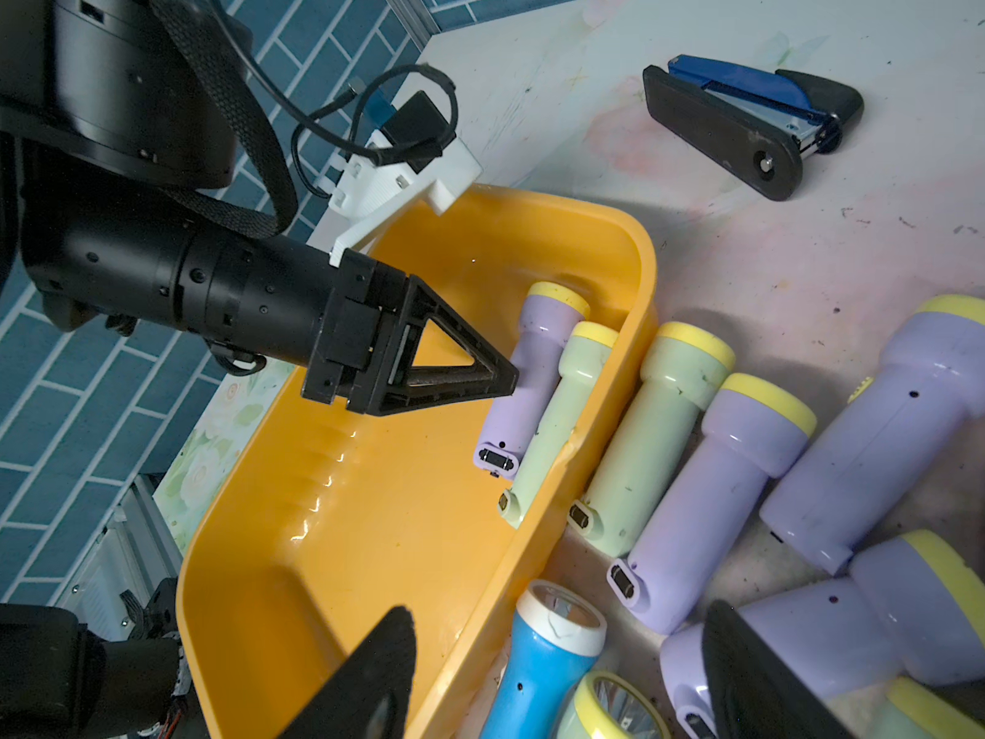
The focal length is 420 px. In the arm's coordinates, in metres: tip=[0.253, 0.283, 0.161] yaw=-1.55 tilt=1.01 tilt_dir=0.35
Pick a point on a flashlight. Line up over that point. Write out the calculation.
Flashlight: at (966, 350)
Spot straight below the gripper: (666, 616)
Error right in the image ≈ 0.133 m
Error up in the image ≈ 0.090 m
Image right, in the arm's axes = (cos(yaw), sin(yaw)) = (cos(-1.55), sin(-1.55)) = (0.021, -1.000)
Image up, in the arm's axes = (-sin(yaw), cos(yaw)) = (1.000, 0.021)
Move = error right * image right + error up * image up = 0.133 * (0.021, -1.000) + 0.090 * (1.000, 0.021) = (0.093, -0.131) m
New position = tip + move = (0.253, 0.283) + (0.093, -0.131) = (0.346, 0.152) m
Length of the move = sqrt(0.093^2 + (-0.131)^2) = 0.161 m
Lined up to begin with (within 0.02 m)? 0.161 >= 0.02, so no
